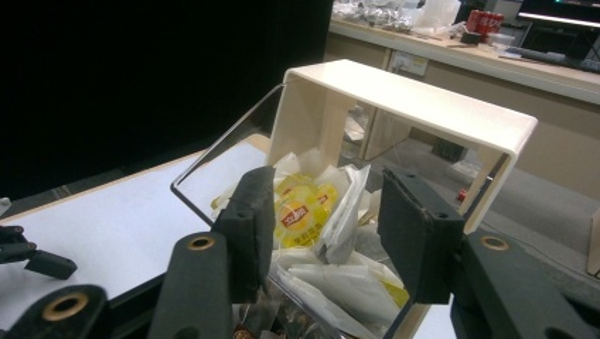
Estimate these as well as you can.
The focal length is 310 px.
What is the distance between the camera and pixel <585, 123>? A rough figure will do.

112 cm

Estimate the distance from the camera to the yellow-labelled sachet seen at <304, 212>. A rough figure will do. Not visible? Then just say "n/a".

16 cm

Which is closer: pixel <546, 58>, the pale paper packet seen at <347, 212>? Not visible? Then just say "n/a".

the pale paper packet seen at <347, 212>

